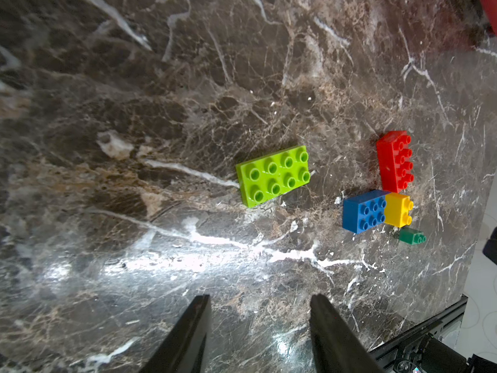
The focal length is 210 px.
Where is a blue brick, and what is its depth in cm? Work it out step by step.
Position in the image: (362, 207)
Edges: (342, 219), (385, 205)
Size in pixels = √((385 − 342)² + (219 − 205)²) = 45 px
Physical size ≈ 5.1 cm
Distance from the camera = focal length × physical size ÷ size in pixels = 210 × 5.1 ÷ 45 = 23.8 cm
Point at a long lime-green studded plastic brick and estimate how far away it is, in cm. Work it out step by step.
Position in the image: (277, 172)
Edges: (268, 154), (280, 194)
Size in pixels = √((280 − 268)² + (194 − 154)²) = 42 px
Physical size ≈ 3.1 cm
Distance from the camera = focal length × physical size ÷ size in pixels = 210 × 3.1 ÷ 42 = 15.5 cm
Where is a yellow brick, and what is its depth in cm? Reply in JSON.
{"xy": [399, 204], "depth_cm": 23.0}
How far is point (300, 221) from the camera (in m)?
0.203
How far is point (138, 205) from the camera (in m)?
0.128
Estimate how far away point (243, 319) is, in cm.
18.6
